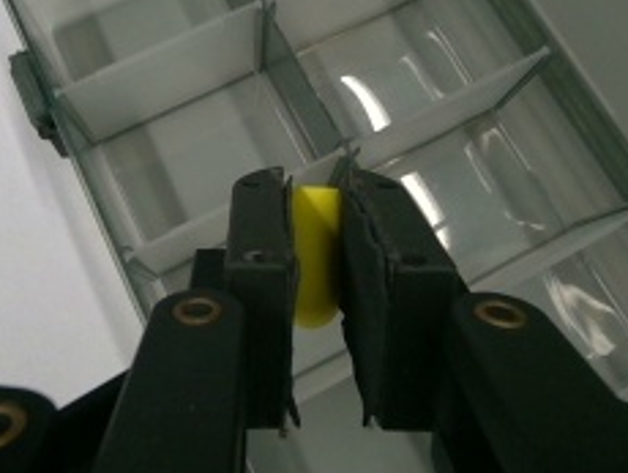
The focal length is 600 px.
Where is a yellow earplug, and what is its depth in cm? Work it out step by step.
Pixel: (315, 200)
Endpoints: (316, 187), (316, 326)
Size in the image = 326 − 187 = 139 px
Real size ≈ 2.2 cm
Distance = focal length × real size / size in the image = 600 × 2.2 / 139 = 9.5 cm
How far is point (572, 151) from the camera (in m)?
0.20
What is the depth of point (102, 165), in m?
0.20
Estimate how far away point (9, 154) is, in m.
0.20
